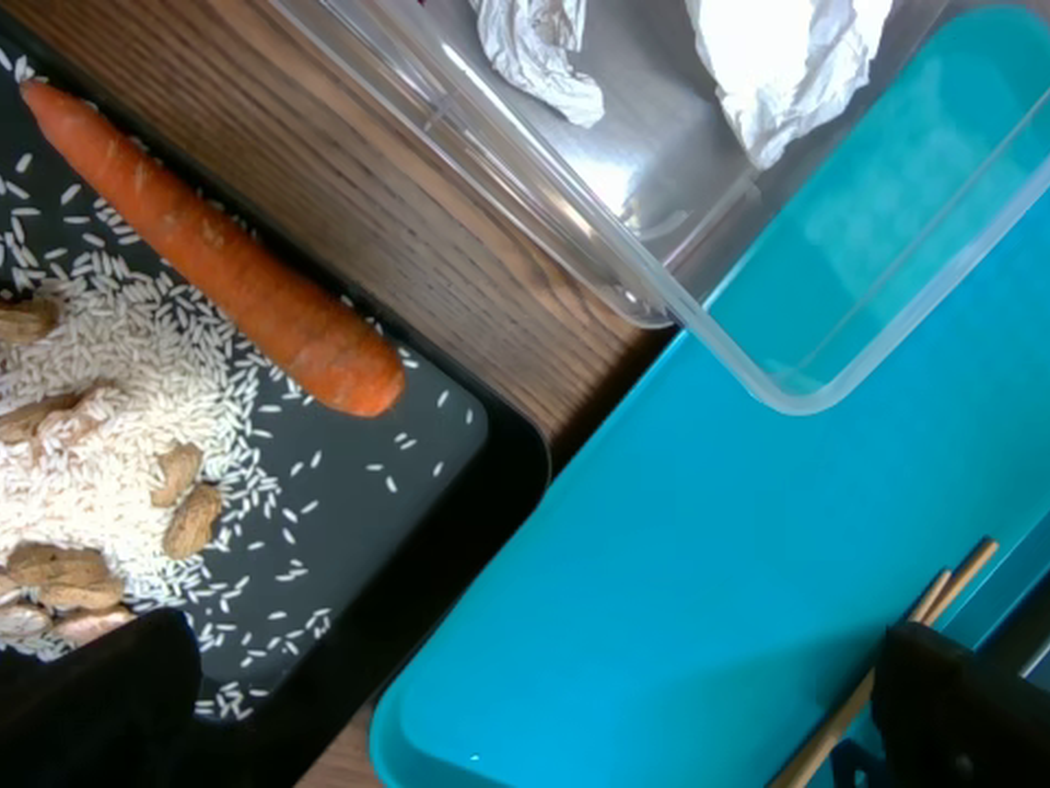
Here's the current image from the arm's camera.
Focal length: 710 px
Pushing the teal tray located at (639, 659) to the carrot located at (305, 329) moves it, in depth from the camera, closer
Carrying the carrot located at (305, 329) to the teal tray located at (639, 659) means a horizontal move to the right in the frame.
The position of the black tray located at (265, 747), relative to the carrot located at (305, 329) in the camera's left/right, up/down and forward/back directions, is 3.5 cm left, 15.5 cm down and 5.9 cm forward.
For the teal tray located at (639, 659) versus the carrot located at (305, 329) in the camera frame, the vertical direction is down.
